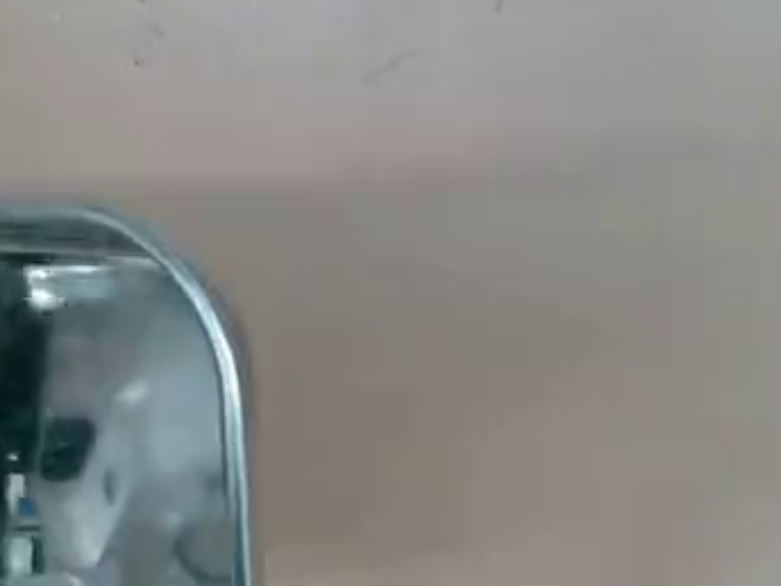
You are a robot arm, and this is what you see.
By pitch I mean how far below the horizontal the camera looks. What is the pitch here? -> 59 degrees.
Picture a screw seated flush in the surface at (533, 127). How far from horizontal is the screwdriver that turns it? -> 90 degrees.
